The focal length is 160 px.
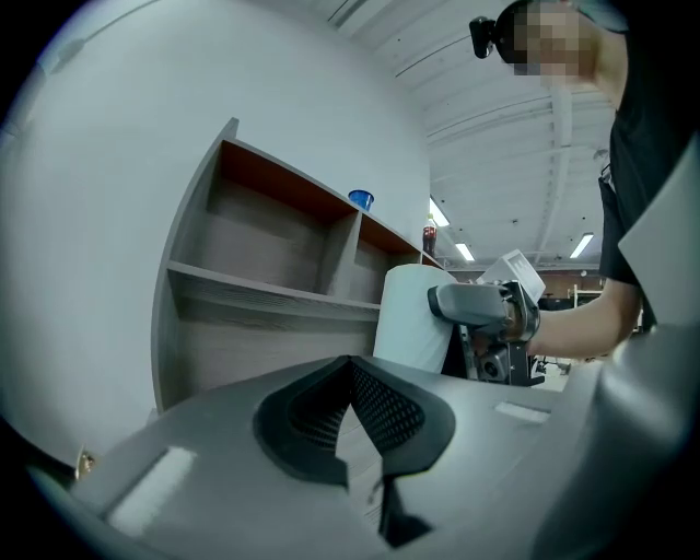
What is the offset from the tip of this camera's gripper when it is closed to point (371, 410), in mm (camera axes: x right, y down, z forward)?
(4, 24, -30)

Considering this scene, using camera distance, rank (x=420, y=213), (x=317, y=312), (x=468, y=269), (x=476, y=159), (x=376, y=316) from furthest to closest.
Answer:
(x=468, y=269) > (x=476, y=159) > (x=420, y=213) > (x=376, y=316) > (x=317, y=312)

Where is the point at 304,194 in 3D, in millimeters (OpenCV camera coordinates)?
(-101, -182, 333)

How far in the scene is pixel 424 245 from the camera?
70.6cm

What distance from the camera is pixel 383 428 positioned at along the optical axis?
0.226 ft

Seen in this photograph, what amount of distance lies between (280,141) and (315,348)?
60.1cm

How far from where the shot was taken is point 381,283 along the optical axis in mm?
622

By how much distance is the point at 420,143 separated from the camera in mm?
947

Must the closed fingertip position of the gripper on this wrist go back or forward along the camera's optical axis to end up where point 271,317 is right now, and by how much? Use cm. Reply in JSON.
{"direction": "forward", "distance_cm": 25.4}

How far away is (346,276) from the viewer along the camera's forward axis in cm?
35.1

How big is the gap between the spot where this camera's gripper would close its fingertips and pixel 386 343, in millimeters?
31

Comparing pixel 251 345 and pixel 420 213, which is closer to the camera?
pixel 251 345

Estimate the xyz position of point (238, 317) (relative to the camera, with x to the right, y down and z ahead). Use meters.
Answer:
(-0.244, 0.089, 0.316)

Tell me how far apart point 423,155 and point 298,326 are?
4.301ft

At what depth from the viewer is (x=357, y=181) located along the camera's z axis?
0.55 meters

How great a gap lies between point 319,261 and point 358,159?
44.1 cm

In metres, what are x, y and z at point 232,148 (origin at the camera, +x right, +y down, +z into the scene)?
(-0.199, -0.218, 0.199)

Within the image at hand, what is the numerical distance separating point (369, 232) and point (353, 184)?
0.21 m

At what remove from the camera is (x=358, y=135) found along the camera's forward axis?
55.7 cm

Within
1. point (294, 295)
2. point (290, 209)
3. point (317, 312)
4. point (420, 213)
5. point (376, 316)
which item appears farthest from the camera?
point (420, 213)

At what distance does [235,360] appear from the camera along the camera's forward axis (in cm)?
30.6

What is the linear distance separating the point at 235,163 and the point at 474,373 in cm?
49.9

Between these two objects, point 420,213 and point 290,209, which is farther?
point 420,213

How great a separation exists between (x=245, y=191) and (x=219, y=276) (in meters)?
0.23

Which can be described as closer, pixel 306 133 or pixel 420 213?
pixel 306 133

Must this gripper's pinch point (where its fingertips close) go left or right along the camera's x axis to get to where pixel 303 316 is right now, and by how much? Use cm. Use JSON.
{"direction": "left", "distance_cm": 13.1}

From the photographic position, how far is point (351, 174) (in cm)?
53.4
